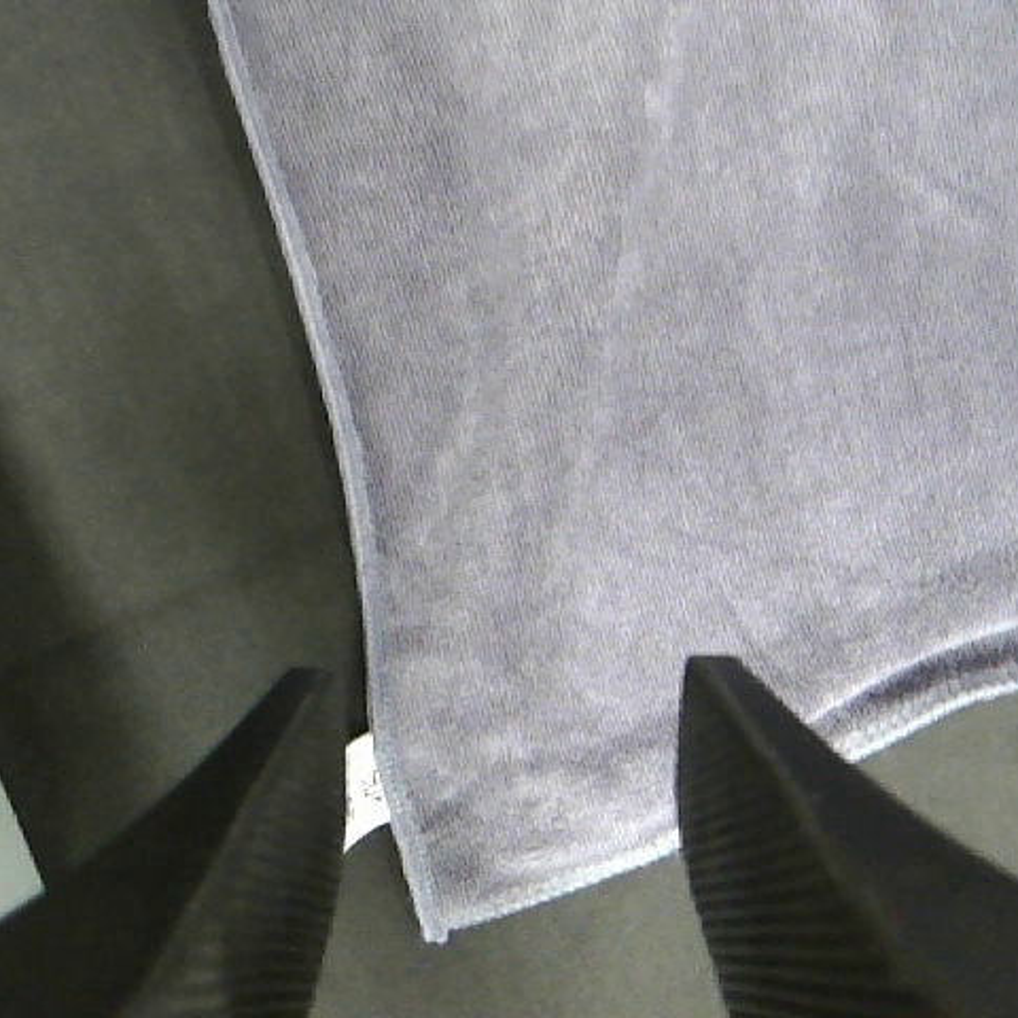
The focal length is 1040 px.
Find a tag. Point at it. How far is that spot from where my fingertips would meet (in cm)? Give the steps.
Where the fingertips would meet: pixel (501, 738), depth ≈ 12.1 cm
Tag: pixel (363, 775), depth ≈ 26.6 cm
Forward = object depth − fingertip depth = 26.6 − 12.1 = 14.5 cm
Right of the fingertips ≈ -3.5 cm
Down from the fingertips ≈ 4.7 cm
Distance = √(forward² + right² + down²) = √(14.5² + (-3.5)² + 4.7²) = 15.6 cm
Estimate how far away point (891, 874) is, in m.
0.075
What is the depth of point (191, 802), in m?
0.087
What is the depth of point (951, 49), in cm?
26.5
